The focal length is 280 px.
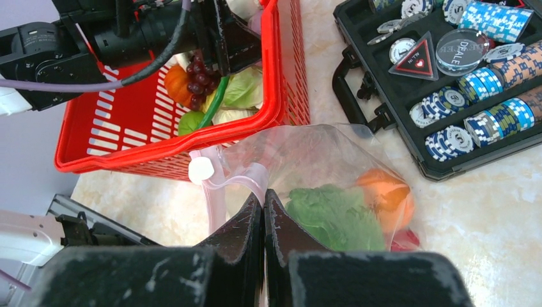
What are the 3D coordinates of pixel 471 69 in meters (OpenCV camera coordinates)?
(0.258, -0.111, 0.352)

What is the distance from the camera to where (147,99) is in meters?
0.495

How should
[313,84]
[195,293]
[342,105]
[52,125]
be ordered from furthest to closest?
1. [52,125]
2. [313,84]
3. [342,105]
4. [195,293]

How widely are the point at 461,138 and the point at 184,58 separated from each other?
0.454m

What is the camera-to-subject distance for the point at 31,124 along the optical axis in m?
0.662

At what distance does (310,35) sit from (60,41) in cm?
41.7

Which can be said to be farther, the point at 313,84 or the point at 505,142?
the point at 313,84

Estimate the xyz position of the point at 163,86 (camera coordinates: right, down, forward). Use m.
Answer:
(-0.208, -0.134, 0.532)

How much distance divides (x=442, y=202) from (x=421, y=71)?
0.182m

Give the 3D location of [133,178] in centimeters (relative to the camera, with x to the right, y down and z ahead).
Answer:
(-31.8, 5.2, 63.7)

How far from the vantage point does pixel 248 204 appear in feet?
0.384

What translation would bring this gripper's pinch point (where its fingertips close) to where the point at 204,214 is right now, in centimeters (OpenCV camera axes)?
(-12.3, 9.2, 37.6)

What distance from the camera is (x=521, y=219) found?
0.333m

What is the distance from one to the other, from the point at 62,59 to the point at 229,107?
0.232 m

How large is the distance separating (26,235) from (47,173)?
15.30 inches

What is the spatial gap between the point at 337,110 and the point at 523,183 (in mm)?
266

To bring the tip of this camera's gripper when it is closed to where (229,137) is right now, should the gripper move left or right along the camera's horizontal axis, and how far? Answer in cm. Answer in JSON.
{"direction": "left", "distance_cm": 3.5}

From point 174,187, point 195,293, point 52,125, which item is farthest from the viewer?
point 52,125

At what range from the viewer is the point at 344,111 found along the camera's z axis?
458mm

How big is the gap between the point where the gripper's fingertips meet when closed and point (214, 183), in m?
0.031

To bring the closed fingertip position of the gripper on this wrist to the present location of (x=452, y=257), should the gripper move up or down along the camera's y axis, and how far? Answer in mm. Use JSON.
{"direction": "down", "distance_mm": 110}

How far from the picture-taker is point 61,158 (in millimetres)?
355

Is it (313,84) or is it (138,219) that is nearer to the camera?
(313,84)

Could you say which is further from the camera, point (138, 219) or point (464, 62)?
point (138, 219)

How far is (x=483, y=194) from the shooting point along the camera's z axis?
1.165ft

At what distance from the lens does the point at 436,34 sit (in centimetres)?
38.8

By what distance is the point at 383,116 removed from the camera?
0.393 m
